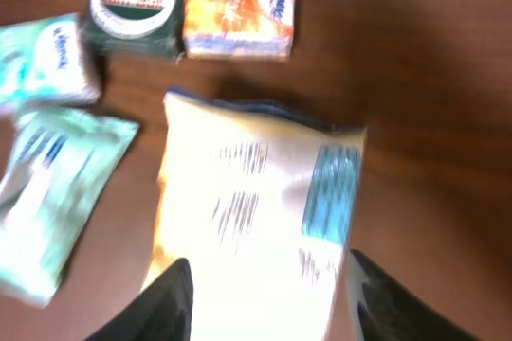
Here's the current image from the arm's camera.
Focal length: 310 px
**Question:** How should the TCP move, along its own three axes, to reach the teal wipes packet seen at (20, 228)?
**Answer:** left 5.5 in / down 1.3 in / forward 2.9 in

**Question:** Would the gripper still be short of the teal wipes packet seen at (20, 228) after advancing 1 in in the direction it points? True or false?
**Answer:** true

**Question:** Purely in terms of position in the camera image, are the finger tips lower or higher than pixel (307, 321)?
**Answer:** higher

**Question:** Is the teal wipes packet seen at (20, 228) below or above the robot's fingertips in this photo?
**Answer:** above

